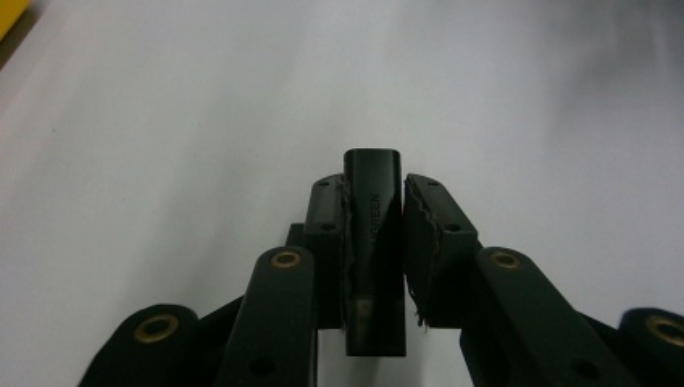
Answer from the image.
**Depth reading at the spot at column 50, row 50?**
Around 163 mm

**Between the spot at column 29, row 144 and the spot at column 170, row 173, what's the distance?**
Around 62 mm

**What distance separates the spot at column 170, row 173 from the camera?**
Around 137 mm

**What's the distance from my viewpoint to the spot at column 121, row 171?**
Around 138 mm

**What's the depth of the spot at column 70, row 213 in this frame?**
Around 131 mm

**Depth check: is the spot at column 383, row 315 in front of the spot at column 657, row 92 from the camera's point of view? Return a boolean.**
True

**Depth of the spot at column 29, row 144 from the viewer?**
Around 143 mm

